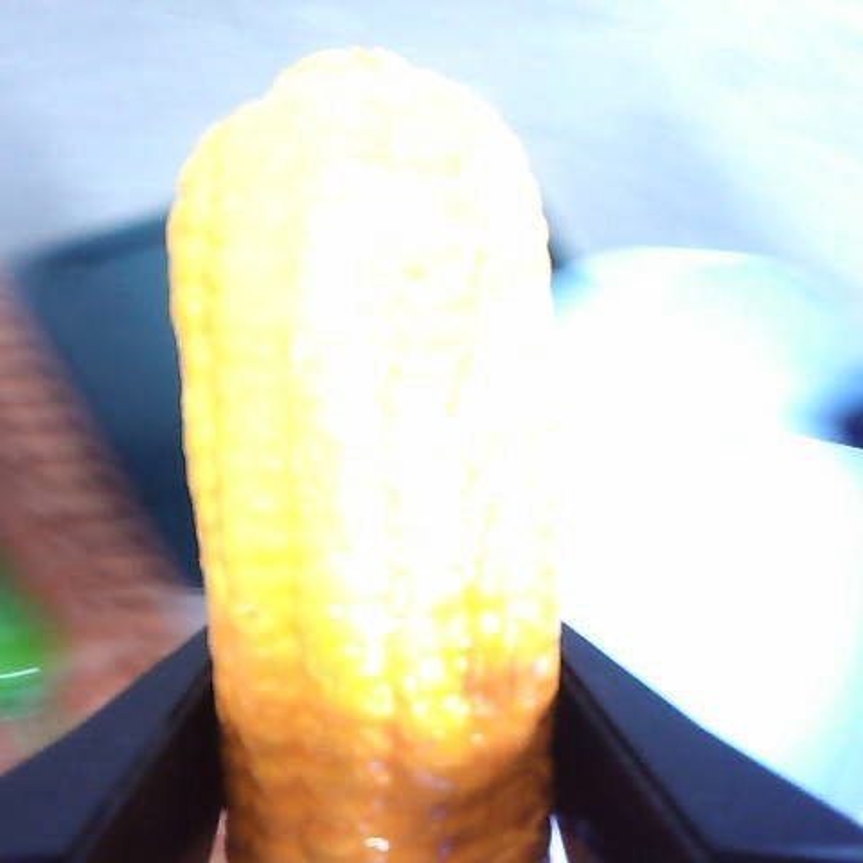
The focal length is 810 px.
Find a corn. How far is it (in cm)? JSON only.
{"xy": [360, 261], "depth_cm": 8.1}
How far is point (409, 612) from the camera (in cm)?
8.2
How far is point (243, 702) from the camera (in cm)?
8.7
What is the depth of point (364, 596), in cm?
8.0
